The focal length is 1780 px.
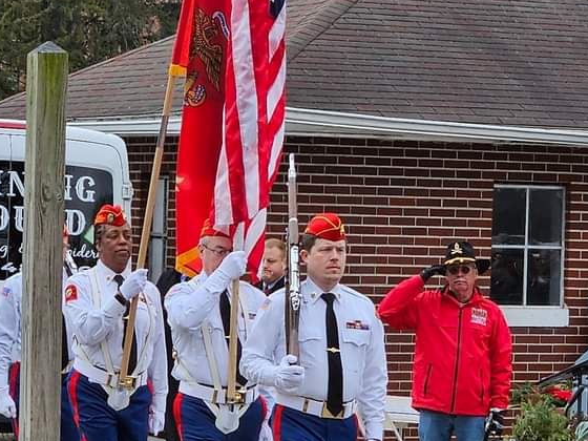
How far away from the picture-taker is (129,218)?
16.0 metres

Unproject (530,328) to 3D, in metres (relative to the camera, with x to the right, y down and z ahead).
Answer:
(2.12, 0.97, 15.86)

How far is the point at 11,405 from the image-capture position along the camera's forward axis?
37.2 feet

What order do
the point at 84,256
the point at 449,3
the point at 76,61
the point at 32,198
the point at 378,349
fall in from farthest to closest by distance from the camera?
1. the point at 76,61
2. the point at 449,3
3. the point at 84,256
4. the point at 378,349
5. the point at 32,198

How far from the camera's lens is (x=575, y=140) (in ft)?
50.7

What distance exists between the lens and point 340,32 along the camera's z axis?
1672 centimetres

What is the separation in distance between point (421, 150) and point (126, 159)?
258 centimetres

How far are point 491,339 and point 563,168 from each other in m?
4.89

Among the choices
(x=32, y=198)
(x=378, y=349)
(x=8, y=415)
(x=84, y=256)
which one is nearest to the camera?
(x=32, y=198)

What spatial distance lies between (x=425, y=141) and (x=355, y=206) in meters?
0.85

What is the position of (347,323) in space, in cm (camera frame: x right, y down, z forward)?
(26, 51, 876)

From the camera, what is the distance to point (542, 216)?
16.2m

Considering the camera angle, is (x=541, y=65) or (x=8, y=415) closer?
(x=8, y=415)

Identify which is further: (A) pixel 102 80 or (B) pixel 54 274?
(A) pixel 102 80

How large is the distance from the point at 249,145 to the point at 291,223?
70 centimetres

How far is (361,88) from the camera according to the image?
15530 mm

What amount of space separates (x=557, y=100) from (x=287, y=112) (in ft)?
9.80

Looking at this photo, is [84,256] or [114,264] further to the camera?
[84,256]

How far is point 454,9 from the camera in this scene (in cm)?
1800

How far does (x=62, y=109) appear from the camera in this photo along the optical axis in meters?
6.30

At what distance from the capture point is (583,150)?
1610 cm

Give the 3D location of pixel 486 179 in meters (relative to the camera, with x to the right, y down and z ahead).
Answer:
(1.72, -0.37, 15.79)

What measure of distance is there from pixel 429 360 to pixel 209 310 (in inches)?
111
